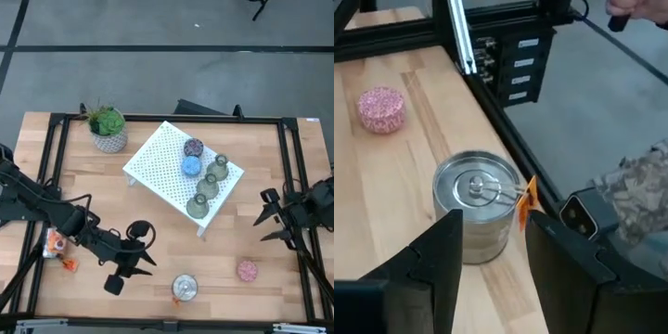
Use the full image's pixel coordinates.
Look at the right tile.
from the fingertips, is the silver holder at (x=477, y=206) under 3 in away No
